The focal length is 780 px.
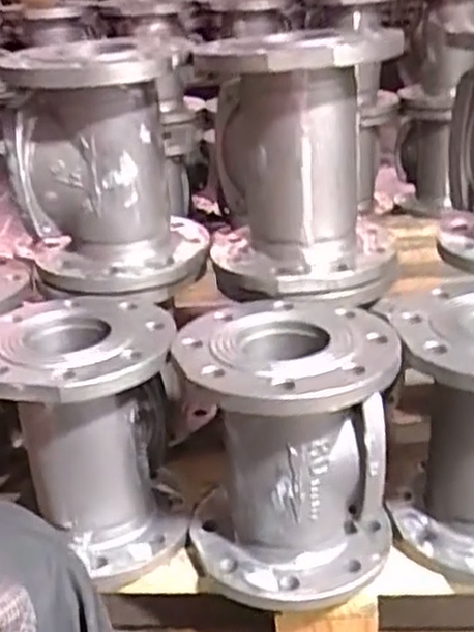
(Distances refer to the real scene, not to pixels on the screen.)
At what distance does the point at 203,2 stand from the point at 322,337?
3.137ft

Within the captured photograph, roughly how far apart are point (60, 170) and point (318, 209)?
26.1cm

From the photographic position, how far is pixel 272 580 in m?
0.692

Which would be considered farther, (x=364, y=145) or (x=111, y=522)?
(x=364, y=145)

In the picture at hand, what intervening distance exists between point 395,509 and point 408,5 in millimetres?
1025

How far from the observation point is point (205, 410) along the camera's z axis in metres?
0.981

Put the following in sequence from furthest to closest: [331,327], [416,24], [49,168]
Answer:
[416,24], [49,168], [331,327]

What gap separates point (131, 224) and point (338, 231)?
0.704 feet

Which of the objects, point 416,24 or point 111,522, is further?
point 416,24

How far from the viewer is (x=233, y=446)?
2.202 ft

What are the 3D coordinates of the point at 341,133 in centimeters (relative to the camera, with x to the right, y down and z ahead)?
(9.7, -16.9, 74.5)

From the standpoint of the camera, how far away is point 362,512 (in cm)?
71.1

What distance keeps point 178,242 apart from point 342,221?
192 millimetres

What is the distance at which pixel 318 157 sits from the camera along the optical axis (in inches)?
30.00

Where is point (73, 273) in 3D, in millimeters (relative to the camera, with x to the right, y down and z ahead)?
(-173, -44, 826)

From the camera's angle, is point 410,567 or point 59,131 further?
point 59,131

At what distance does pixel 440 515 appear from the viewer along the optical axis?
73.3cm

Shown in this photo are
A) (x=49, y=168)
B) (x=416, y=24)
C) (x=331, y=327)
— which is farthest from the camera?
(x=416, y=24)

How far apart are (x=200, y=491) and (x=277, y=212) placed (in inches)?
12.28

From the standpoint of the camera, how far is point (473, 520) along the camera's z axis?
2.342ft

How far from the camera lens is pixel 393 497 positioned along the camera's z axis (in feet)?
2.627

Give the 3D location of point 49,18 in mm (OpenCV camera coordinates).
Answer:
(-357, -563, 1521)

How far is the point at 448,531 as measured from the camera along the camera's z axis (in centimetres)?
73.7
